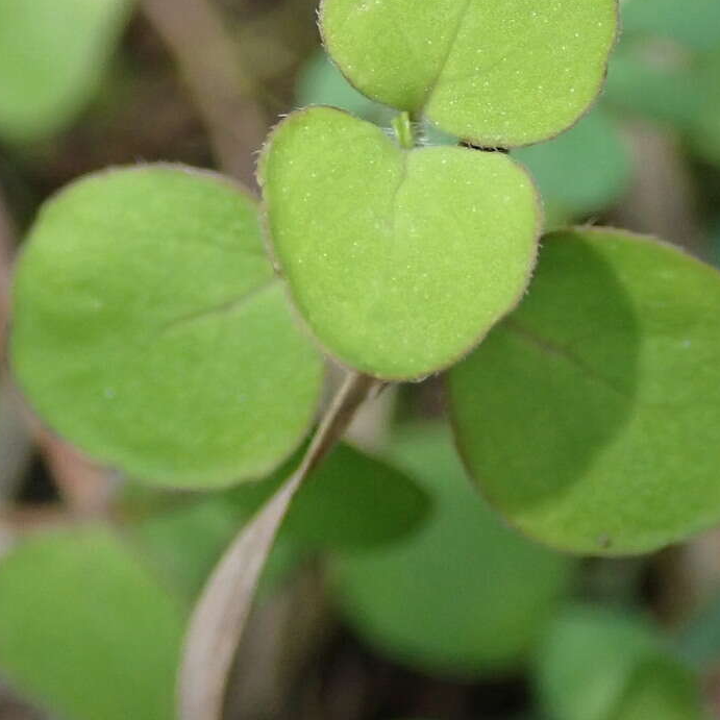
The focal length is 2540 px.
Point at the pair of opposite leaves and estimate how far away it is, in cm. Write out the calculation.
Position in the image: (416, 247)
Opposite edges: (25, 247), (717, 272)
Apparent size = √((717 - 25)² + (272 - 247)²) = 692 px
Physical size ≈ 2.4 cm
Depth = focal length · physical size / apparent size = 2540 · 2.4 / 692 = 8.8 cm
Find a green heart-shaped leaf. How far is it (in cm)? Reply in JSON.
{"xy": [621, 396], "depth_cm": 8.8}
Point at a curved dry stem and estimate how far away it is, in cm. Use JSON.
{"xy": [210, 718], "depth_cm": 9.2}
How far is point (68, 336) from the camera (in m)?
0.088
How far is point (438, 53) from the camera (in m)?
0.082
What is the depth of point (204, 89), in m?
0.138
